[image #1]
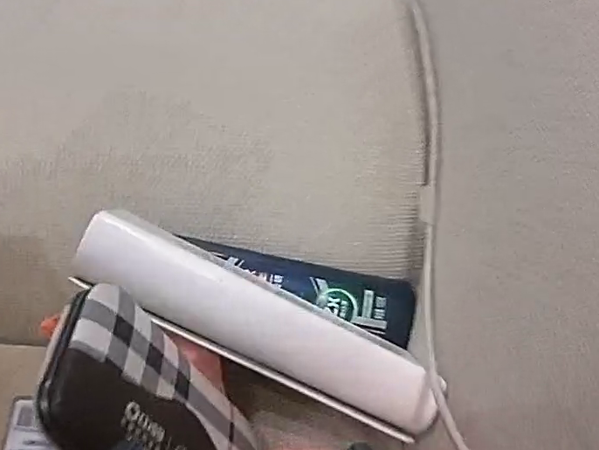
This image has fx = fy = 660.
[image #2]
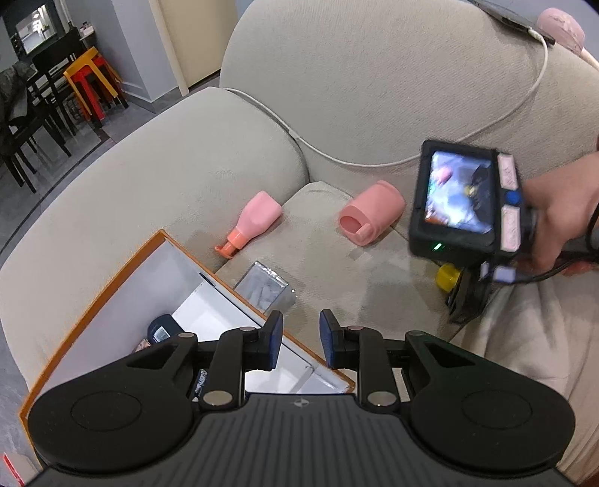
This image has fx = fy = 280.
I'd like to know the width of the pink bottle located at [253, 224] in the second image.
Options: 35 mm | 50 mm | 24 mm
35 mm

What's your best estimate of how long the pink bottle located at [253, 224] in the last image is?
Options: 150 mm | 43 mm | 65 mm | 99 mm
99 mm

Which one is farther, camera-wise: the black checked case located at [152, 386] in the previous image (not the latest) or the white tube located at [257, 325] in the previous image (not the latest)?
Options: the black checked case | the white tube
the white tube

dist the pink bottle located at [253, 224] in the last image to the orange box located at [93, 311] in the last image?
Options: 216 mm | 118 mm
216 mm

